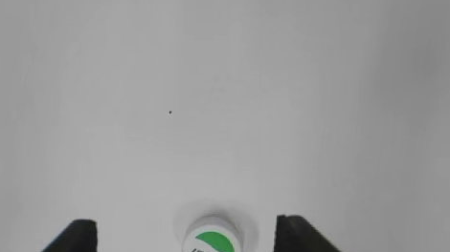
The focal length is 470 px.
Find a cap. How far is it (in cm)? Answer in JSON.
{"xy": [213, 244], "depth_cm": 23.8}
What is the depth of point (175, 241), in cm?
25.4
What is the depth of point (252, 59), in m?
0.232
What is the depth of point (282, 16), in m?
0.227
